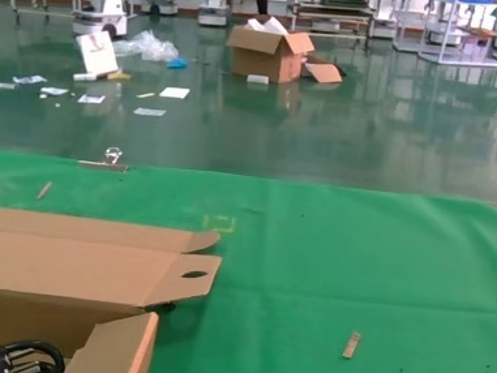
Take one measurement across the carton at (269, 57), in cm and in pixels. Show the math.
Physical span ≈ 33.5 cm
Edge pixels: (267, 75), (272, 32)
Span in pixels = sqrt((272 - 267)^2 + (75 - 32)^2) = 43 px
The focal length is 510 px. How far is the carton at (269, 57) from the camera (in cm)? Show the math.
Depth = focal length * physical span / span in pixels = 510 * 33.5 / 43 = 397.3 cm
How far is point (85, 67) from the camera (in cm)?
380.7
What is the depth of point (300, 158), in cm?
283.5
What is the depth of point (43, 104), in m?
3.300
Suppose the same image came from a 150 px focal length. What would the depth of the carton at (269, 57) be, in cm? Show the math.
Depth = focal length * physical span / span in pixels = 150 * 33.5 / 43 = 116.9 cm
